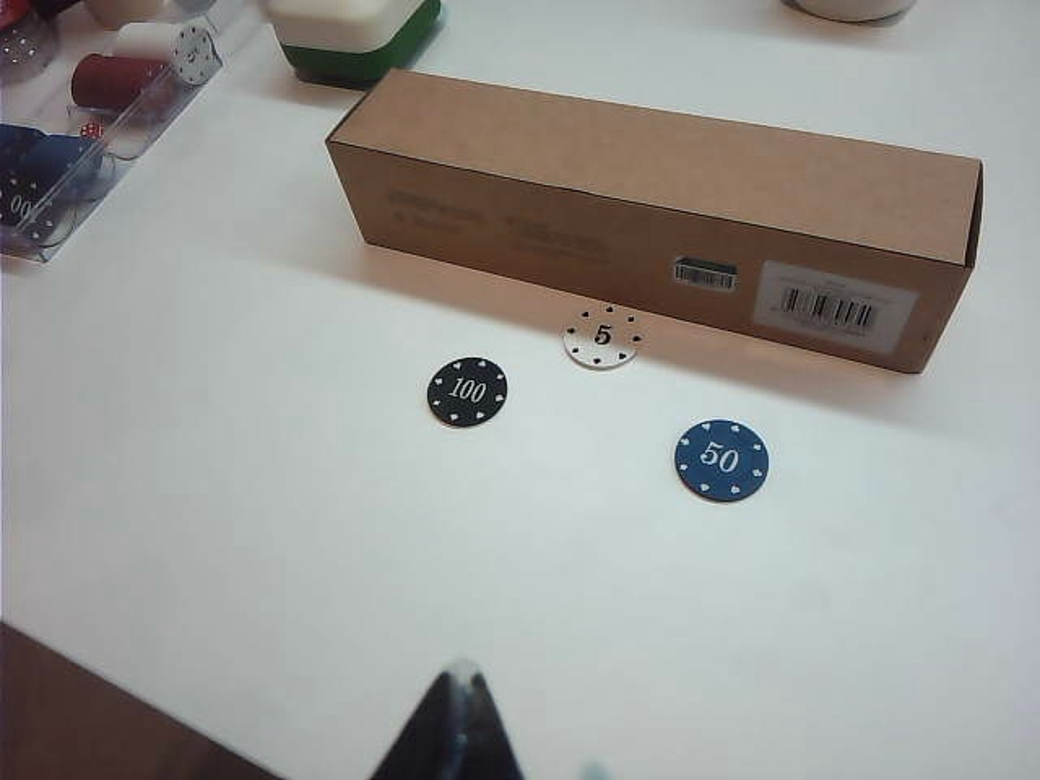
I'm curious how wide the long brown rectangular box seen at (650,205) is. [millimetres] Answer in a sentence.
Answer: The long brown rectangular box seen at (650,205) measures 92 mm across.
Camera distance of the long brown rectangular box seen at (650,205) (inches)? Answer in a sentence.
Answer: From the lens, the long brown rectangular box seen at (650,205) is about 12.3 in away.
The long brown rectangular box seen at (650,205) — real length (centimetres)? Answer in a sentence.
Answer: The maximum extent of the long brown rectangular box seen at (650,205) is roughly 28.8 cm.
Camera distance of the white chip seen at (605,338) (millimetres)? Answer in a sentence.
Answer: From where the picture was taken, the white chip seen at (605,338) is about 356 mm away.
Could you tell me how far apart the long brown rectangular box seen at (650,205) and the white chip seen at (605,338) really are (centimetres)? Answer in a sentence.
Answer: The 3D distance between the long brown rectangular box seen at (650,205) and the white chip seen at (605,338) comes to 7.0 cm.
